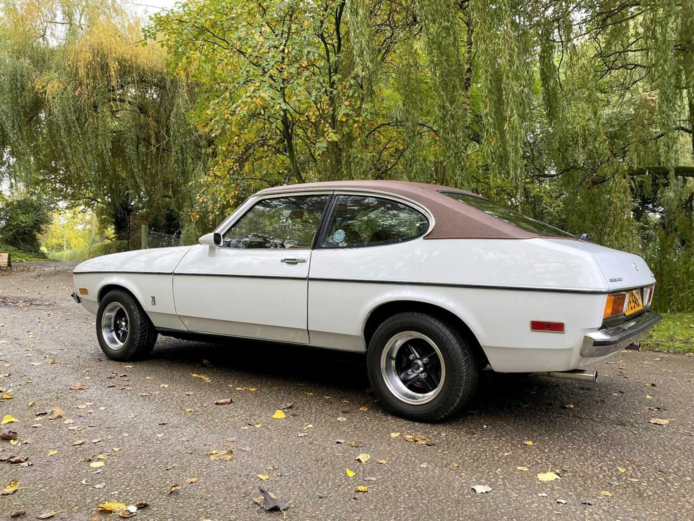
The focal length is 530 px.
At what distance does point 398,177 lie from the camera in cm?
914

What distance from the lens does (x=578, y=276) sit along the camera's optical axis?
3029 mm

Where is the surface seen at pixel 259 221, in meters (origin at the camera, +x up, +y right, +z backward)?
(0.33, -0.74, -4.50)

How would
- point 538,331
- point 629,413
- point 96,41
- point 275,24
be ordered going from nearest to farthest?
1. point 538,331
2. point 629,413
3. point 275,24
4. point 96,41

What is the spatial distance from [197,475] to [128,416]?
1.14 metres

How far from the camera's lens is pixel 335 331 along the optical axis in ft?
12.7

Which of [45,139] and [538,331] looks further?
[45,139]

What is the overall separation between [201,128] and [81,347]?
5.57 m

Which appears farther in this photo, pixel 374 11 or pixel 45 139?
pixel 45 139

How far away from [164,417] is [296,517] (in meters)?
1.64

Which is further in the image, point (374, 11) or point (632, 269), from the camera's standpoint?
point (374, 11)

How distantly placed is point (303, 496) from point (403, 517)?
0.51 metres

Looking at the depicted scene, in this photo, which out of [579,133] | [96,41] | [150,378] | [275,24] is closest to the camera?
[150,378]

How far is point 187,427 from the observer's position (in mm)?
3512

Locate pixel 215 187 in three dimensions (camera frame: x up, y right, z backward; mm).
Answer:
(1377, -2478, -9984)

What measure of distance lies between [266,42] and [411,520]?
23.0ft

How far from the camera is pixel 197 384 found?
4508 mm

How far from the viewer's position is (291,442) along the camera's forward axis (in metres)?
3.27

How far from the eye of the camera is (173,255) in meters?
4.86

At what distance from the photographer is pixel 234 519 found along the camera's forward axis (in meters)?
2.39

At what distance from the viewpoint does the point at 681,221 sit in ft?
25.2

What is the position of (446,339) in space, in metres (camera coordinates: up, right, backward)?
(-0.50, 0.63, -3.38)

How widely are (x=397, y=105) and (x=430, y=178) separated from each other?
2.88 m
